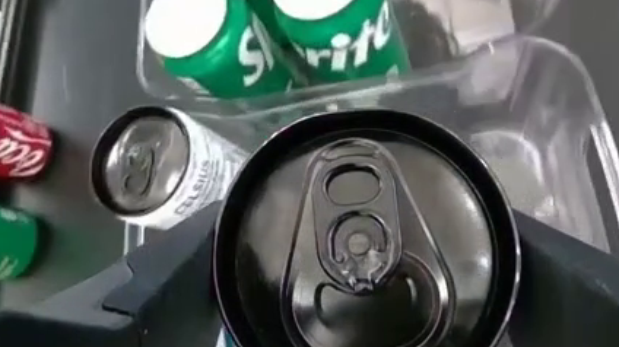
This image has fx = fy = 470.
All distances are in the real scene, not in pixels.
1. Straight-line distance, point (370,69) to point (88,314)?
The distance is about 10.5 inches.
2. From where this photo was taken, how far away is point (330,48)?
About 11.0 inches.
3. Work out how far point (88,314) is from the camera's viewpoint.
Roughly 2.4 inches from the viewpoint.
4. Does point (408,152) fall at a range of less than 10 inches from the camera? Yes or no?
Yes.
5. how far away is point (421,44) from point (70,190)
Roughly 13.9 inches in a straight line.
